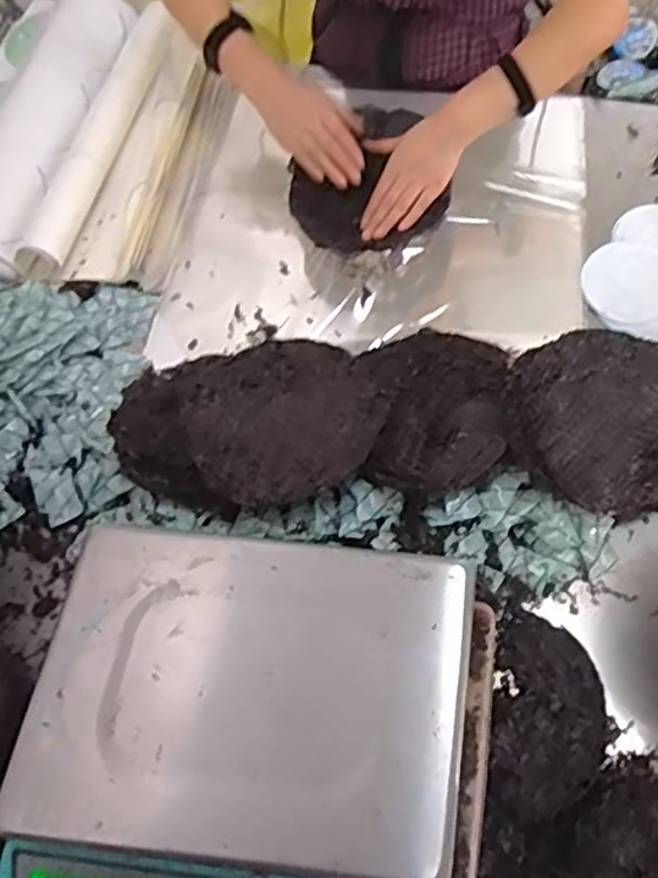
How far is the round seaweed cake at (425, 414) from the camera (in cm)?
78.5
